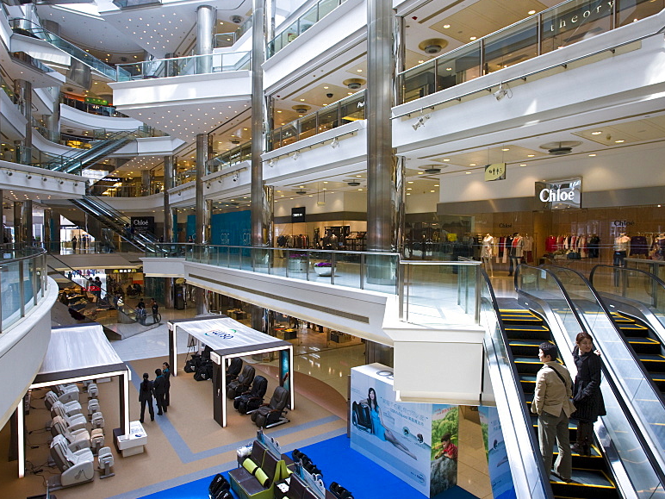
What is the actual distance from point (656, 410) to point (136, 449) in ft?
31.6

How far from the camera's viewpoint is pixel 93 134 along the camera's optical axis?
31.7 m

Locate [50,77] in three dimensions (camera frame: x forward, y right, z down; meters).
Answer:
(25.57, -16.28, -9.89)

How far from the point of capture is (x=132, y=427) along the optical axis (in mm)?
10426

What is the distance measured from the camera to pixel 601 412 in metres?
4.81

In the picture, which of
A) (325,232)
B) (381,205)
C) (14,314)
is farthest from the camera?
(325,232)

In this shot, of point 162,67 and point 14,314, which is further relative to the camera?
point 162,67

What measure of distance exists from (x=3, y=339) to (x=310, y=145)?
37.5 ft

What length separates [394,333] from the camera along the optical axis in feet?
21.1

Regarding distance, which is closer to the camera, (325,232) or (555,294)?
(555,294)

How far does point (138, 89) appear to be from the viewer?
63.8 ft

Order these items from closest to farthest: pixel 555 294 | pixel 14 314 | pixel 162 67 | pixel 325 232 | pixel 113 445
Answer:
pixel 14 314, pixel 555 294, pixel 113 445, pixel 162 67, pixel 325 232

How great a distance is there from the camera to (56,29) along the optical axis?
3070 cm

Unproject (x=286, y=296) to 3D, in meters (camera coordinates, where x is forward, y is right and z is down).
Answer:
(12.52, -1.28, 1.29)

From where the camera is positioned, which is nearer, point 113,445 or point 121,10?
point 113,445

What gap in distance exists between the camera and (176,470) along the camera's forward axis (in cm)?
929

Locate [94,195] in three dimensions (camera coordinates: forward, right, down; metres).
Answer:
(33.44, -17.90, -4.07)

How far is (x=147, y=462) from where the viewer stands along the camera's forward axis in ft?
31.4

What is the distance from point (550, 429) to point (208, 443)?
26.9 ft

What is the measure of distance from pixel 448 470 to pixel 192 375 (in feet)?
32.9

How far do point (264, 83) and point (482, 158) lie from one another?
959 centimetres

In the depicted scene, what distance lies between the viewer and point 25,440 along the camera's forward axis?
1054cm

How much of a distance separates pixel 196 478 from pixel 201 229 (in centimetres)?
1721
